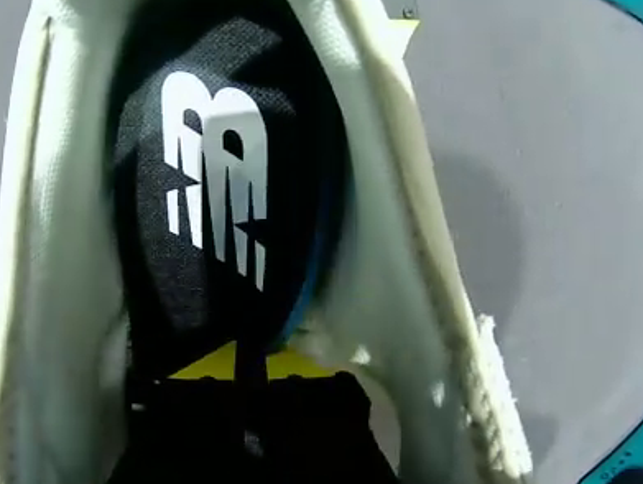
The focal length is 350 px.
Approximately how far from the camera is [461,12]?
14.7 centimetres

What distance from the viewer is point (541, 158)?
156 millimetres

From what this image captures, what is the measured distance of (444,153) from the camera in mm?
145

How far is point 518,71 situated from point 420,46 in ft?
0.210

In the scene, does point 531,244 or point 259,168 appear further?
point 531,244

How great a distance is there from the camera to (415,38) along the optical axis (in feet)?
0.466

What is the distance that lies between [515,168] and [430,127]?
5.2cm

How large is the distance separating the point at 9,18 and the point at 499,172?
27.5 centimetres

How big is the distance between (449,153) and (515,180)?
0.041 meters

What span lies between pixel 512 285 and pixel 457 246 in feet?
0.133

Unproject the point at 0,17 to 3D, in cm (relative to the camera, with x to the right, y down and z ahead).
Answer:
(-17.6, -12.9, 10.2)

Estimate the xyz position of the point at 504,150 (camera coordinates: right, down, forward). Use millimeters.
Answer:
(92, -42, 151)

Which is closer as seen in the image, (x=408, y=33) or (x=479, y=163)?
(x=408, y=33)

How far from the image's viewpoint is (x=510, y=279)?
0.154 metres

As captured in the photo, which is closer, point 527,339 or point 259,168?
point 259,168

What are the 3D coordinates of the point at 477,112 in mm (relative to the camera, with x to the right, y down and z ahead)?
(78, -59, 148)

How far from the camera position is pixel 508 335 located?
0.511 feet

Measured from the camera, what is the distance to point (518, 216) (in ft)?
0.504

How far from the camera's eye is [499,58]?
151 mm

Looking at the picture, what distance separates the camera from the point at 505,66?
0.152 meters

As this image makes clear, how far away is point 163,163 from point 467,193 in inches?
4.98
